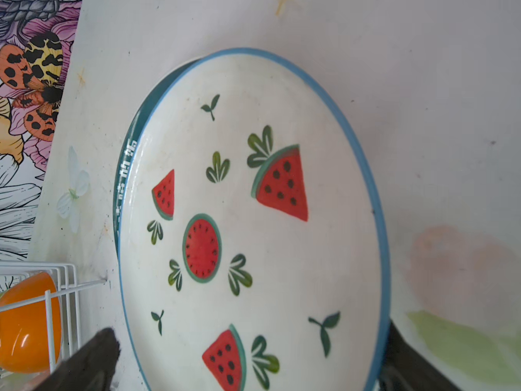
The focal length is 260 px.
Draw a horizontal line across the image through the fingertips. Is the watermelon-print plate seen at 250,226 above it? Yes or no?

Yes.

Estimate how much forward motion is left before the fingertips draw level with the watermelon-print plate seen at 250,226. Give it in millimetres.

Looks like 59 millimetres.

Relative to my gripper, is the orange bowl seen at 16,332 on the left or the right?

Easy: left.

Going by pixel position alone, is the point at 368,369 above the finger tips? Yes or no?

No.

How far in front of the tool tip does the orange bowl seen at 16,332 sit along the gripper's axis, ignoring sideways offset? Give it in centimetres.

I'd say 13.7 centimetres.

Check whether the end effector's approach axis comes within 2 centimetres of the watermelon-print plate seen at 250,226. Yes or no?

Yes.

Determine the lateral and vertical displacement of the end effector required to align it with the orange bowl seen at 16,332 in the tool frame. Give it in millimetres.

You'd move 255 millimetres to the left and 174 millimetres down.

